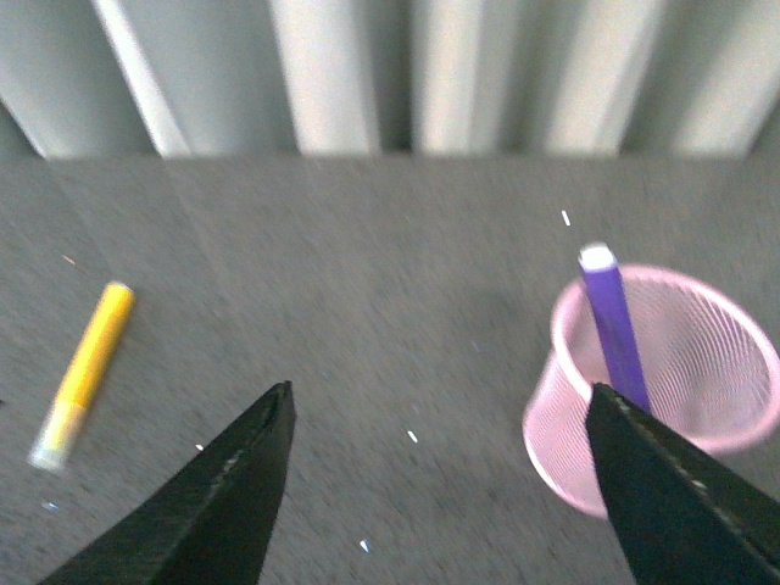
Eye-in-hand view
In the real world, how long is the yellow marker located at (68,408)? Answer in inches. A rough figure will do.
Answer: 5 in
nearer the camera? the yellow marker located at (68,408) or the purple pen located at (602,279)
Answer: the purple pen
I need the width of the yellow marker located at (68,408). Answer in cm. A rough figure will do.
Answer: 2 cm
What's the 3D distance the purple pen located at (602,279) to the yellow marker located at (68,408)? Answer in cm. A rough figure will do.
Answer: 31 cm
